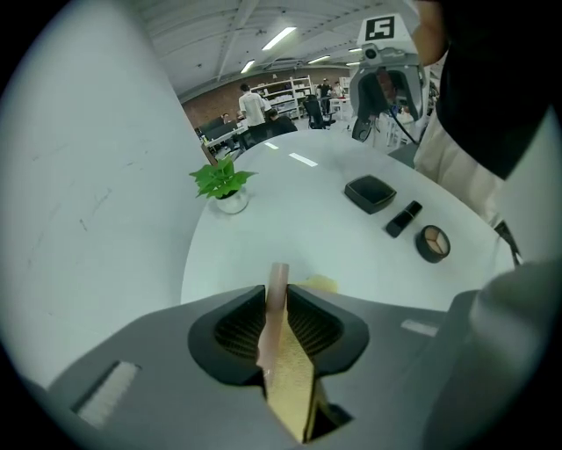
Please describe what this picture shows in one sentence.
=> A wide-angle view from a gripper shows a pale, slender object held between its dark jaws above a white table bearing a potted plant and several dark items, with people and shelves in the room behind.
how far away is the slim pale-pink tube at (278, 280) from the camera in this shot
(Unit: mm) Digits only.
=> 118
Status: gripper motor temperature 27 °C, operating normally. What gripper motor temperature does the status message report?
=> It reports 27 °C.
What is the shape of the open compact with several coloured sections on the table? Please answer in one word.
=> Round
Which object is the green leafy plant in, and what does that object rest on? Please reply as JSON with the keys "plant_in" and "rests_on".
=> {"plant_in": "pot", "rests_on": "white table"}
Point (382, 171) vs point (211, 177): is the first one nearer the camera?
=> no
